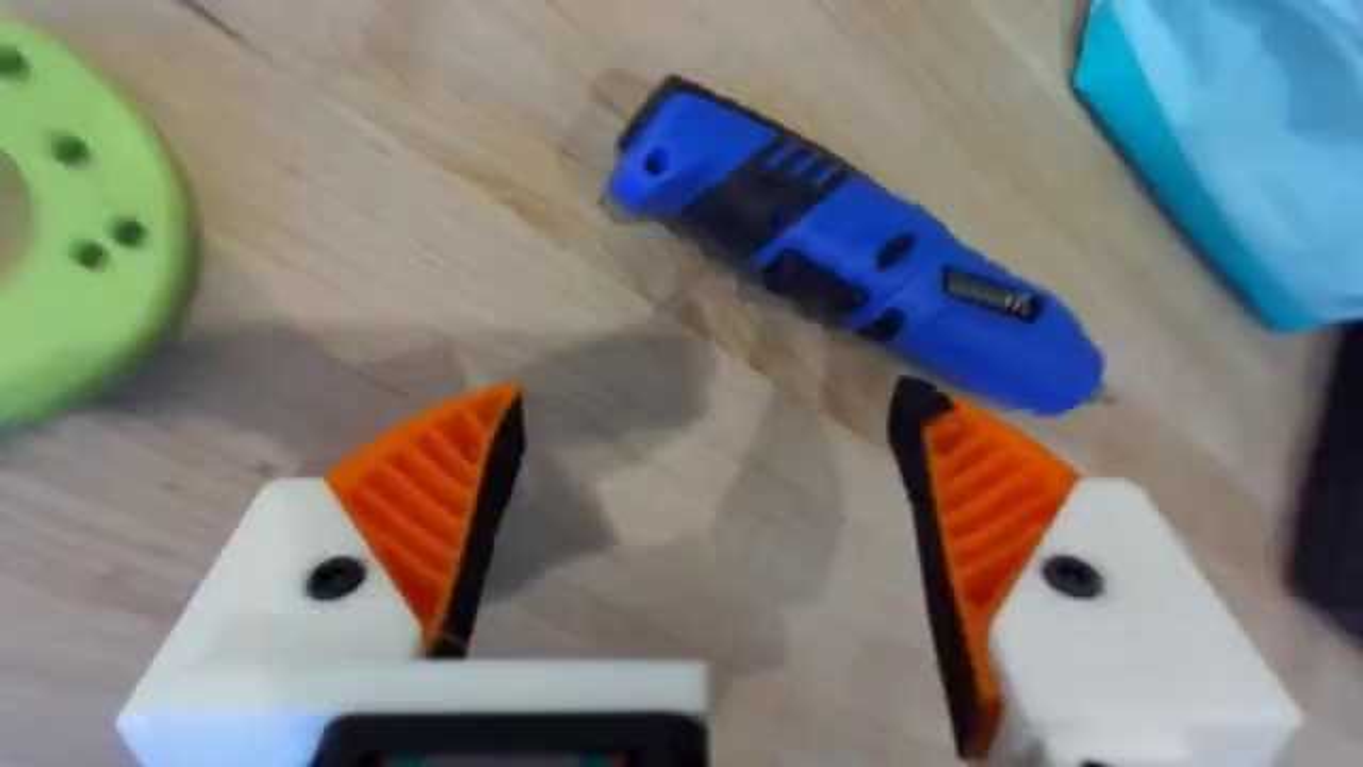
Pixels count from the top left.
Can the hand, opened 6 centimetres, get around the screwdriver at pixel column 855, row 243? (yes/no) yes
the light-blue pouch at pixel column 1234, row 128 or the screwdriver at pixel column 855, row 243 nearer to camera screwdriver
